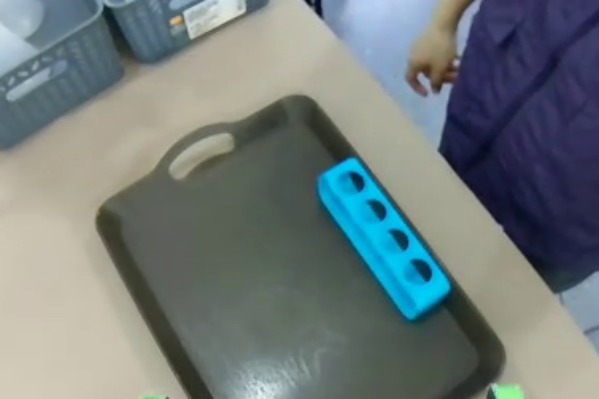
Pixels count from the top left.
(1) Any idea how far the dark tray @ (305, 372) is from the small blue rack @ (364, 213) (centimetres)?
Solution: About 17.0 centimetres.
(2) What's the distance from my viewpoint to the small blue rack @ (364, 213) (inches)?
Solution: About 22.8 inches.
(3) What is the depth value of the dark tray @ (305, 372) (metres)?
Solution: About 0.568 metres.
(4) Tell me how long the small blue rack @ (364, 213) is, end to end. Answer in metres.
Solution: About 0.173 metres.
